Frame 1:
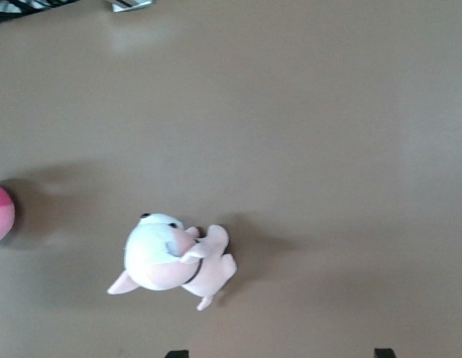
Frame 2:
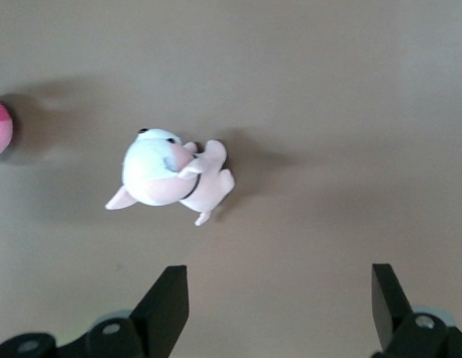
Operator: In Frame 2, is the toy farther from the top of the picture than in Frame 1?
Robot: no
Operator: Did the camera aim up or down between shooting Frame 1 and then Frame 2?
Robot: down
